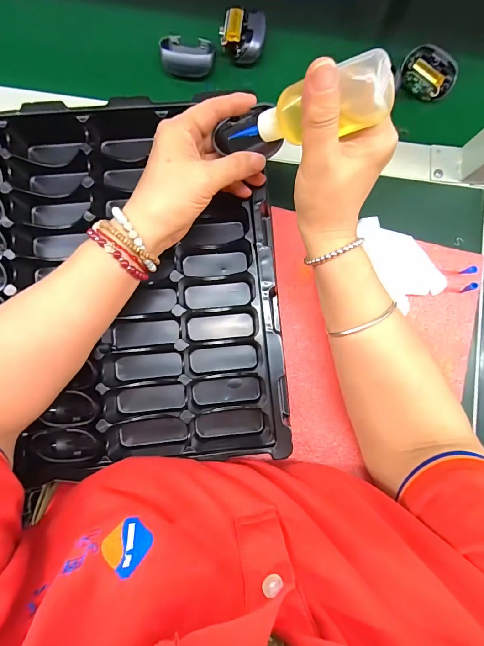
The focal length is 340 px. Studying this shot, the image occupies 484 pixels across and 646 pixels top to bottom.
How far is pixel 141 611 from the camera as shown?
0.153m

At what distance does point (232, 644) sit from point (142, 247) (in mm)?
230

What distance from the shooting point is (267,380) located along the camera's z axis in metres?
0.297

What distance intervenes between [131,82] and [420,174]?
79.0 centimetres

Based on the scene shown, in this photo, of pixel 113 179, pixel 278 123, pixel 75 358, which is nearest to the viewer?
pixel 278 123

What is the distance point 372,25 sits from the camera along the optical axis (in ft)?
1.959

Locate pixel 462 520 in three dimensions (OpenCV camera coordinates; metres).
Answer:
(0.133, 0.119, 0.206)

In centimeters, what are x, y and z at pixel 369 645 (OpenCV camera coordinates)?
(6.0, 15.2, 16.1)

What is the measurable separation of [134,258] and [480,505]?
28.0 cm

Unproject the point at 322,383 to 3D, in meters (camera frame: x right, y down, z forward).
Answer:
(0.080, 0.060, 0.340)

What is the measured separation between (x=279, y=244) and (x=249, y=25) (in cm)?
21.8

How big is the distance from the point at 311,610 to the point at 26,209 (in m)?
0.387

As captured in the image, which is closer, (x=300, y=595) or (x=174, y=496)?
(x=300, y=595)

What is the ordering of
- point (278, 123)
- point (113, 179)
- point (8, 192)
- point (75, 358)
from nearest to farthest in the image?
1. point (278, 123)
2. point (75, 358)
3. point (8, 192)
4. point (113, 179)

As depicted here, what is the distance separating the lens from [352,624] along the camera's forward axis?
16.9 centimetres

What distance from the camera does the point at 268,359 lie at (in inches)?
11.69

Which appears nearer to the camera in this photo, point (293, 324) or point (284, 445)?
point (284, 445)

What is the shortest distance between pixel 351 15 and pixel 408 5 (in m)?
0.090

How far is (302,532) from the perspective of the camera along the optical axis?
21.4 centimetres

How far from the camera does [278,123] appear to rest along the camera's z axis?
0.230 metres

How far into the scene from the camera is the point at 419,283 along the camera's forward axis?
339 millimetres

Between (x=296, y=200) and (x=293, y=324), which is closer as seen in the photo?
(x=296, y=200)

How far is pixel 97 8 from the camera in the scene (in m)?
0.729
